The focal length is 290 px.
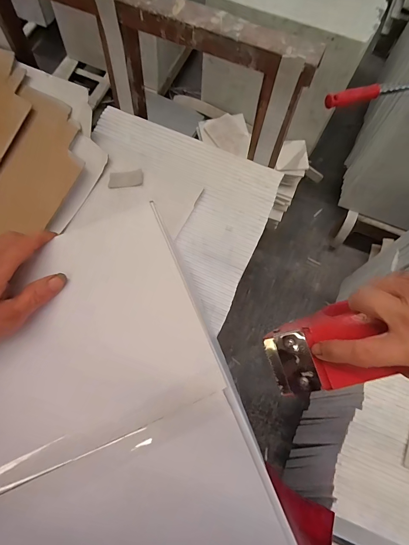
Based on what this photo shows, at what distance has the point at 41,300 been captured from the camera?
0.895 ft

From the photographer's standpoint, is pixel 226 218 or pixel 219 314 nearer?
pixel 219 314

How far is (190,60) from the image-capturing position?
130.9 cm

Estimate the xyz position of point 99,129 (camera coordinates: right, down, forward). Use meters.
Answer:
(-0.240, -0.327, 0.666)

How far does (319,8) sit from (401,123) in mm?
386

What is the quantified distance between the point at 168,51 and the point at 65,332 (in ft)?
4.286

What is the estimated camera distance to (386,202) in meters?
0.962

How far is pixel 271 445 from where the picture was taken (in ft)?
3.396

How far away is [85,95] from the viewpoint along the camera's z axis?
0.646 meters

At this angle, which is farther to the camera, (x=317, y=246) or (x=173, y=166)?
(x=317, y=246)

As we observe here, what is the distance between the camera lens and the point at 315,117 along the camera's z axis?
959 millimetres

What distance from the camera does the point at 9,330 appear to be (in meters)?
0.259

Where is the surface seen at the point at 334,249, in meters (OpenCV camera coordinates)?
(0.546, -0.096, 1.220)

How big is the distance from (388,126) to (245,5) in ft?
1.714

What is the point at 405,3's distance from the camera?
129.3 centimetres

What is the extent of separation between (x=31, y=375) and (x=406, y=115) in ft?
3.373

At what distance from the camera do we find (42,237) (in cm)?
28.7

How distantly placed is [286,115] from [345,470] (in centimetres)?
73.9

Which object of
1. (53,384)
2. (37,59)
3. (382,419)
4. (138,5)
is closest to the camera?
(53,384)

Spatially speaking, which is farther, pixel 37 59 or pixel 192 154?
pixel 37 59

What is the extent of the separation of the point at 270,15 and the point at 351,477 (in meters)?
1.131

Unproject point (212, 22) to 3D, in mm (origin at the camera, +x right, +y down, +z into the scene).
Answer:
(13, -412, 478)

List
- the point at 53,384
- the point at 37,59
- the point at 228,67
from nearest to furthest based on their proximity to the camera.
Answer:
the point at 53,384 → the point at 228,67 → the point at 37,59
